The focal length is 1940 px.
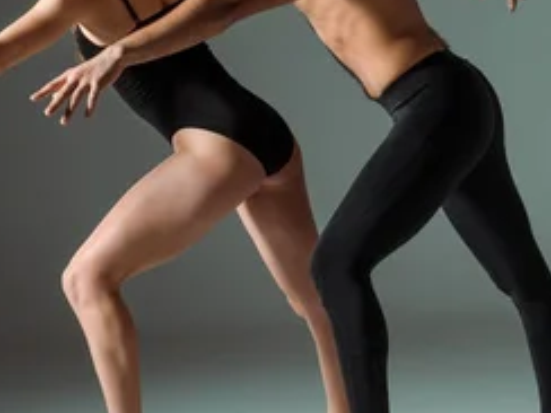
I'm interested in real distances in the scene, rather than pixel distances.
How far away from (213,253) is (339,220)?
3.28 meters

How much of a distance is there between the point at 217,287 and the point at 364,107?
2.85 feet

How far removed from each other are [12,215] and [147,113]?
304 centimetres

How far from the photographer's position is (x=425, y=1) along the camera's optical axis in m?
7.28

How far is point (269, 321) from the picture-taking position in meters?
6.88

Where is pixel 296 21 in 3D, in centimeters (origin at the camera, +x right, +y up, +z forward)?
(8, 69, 727)

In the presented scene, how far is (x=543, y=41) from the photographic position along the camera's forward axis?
726 centimetres

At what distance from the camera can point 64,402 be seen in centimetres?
558

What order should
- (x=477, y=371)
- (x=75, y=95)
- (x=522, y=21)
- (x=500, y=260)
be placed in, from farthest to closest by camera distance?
(x=522, y=21) → (x=477, y=371) → (x=500, y=260) → (x=75, y=95)

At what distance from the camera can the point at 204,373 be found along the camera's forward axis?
19.6ft

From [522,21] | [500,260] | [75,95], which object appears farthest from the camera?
[522,21]

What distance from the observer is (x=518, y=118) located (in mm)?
7295

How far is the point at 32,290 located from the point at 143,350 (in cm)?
81

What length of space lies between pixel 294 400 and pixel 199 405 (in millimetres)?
263

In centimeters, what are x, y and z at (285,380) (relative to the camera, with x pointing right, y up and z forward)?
(3, -51, 579)

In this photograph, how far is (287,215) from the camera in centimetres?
436

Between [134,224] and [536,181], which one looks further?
[536,181]

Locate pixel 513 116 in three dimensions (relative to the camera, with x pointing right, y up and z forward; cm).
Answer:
(90, 34, 730)

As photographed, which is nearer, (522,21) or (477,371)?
(477,371)

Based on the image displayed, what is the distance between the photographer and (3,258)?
23.6 ft

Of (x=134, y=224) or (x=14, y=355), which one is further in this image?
(x=14, y=355)

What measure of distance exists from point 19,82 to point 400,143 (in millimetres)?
3392

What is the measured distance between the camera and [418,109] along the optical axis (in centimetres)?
409
